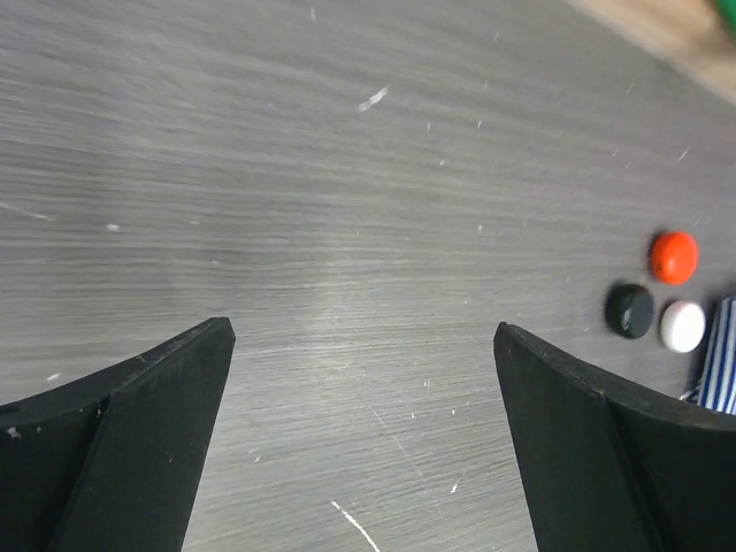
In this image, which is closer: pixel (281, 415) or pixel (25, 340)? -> pixel (25, 340)
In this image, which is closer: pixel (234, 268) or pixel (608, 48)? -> pixel (234, 268)
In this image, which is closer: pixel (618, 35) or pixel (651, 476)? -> pixel (651, 476)
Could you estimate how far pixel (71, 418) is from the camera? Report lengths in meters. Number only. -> 0.069
